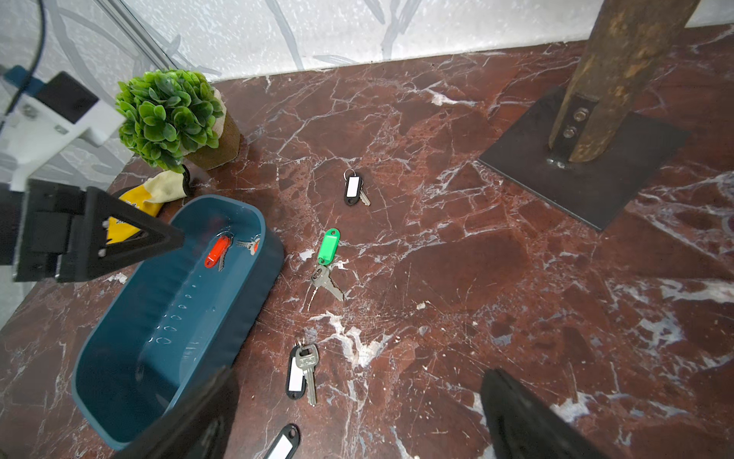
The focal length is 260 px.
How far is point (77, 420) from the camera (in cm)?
32.7
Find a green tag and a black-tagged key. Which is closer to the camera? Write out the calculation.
Green tag: at (327, 251), depth: about 33.0 cm
Black-tagged key: at (296, 376), depth: about 27.3 cm
Comparison: 27.3 < 33.0
Answer: black-tagged key
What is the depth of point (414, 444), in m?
0.22
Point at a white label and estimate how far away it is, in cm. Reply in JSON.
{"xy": [353, 185], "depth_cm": 36.1}
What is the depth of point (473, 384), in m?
0.23
